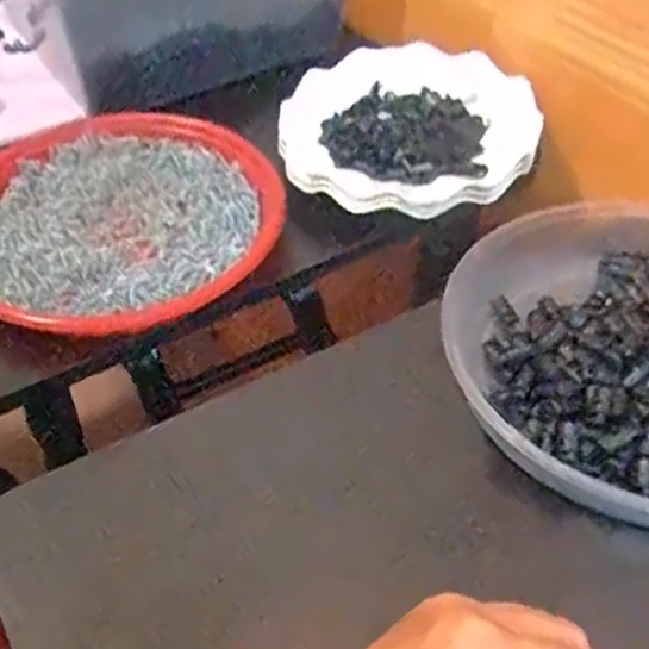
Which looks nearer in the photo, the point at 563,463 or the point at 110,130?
the point at 563,463

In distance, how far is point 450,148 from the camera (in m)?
0.640

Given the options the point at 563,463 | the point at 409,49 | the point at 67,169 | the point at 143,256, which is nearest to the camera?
the point at 563,463

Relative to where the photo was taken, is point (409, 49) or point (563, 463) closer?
point (563, 463)

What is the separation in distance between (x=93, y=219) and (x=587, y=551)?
1.329 ft

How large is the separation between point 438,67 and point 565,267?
0.752 ft

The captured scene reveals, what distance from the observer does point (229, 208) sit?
1.980ft

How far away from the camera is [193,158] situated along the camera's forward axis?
0.657 m

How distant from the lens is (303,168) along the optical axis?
61.5cm

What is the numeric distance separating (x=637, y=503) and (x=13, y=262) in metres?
0.418

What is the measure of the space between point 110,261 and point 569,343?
306 millimetres

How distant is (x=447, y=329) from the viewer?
483mm

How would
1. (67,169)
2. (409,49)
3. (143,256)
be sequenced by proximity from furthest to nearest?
(409,49) > (67,169) > (143,256)

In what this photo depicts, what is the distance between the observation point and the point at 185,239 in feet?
1.910

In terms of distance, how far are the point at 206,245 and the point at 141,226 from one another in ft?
0.208

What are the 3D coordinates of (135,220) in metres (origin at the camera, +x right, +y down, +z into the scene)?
(-0.142, -0.077, 0.605)

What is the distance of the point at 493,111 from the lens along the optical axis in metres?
0.670

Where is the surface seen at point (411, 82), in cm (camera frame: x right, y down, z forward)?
(6.6, -19.2, 69.5)

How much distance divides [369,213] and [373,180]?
0.033 meters

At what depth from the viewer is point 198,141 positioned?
675 millimetres

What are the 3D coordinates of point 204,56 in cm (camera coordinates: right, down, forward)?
(-10.5, -22.6, 71.3)

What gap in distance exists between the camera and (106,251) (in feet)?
1.893

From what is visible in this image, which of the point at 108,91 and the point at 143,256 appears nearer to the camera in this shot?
the point at 143,256
